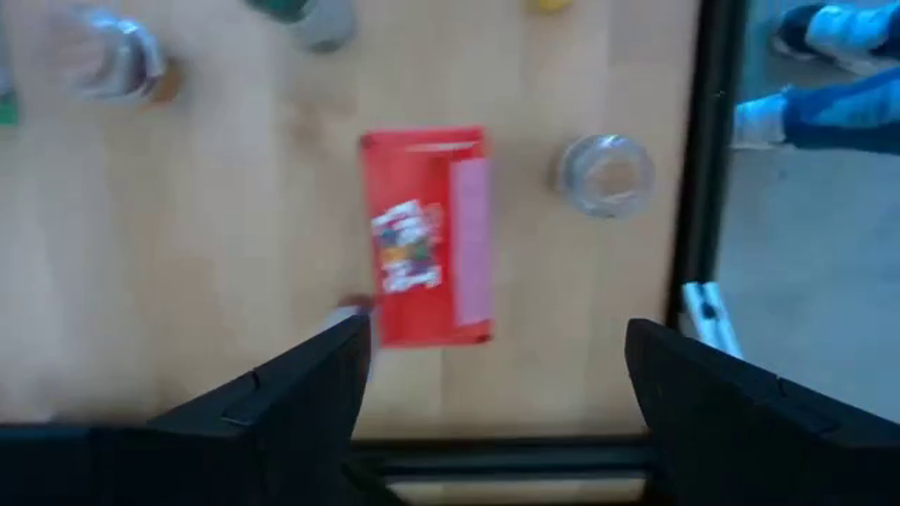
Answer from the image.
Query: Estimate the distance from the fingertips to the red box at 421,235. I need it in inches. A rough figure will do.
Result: 2 in.
